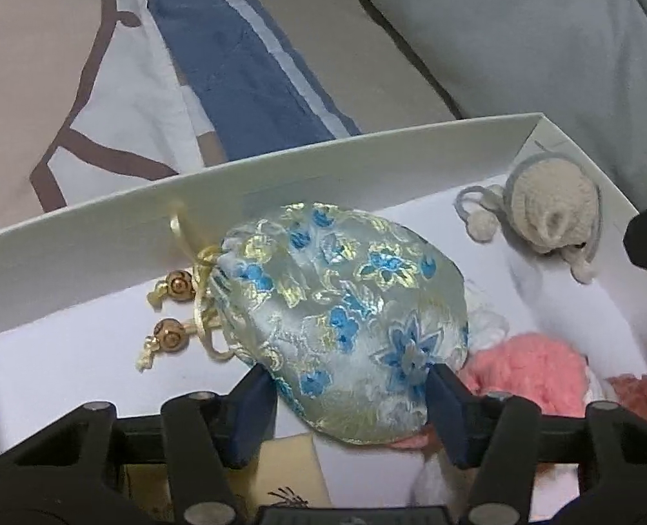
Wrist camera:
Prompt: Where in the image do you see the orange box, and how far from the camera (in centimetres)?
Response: I can't see the orange box here.

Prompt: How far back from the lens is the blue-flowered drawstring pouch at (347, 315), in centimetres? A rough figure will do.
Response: about 16 cm

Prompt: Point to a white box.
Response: (223, 174)

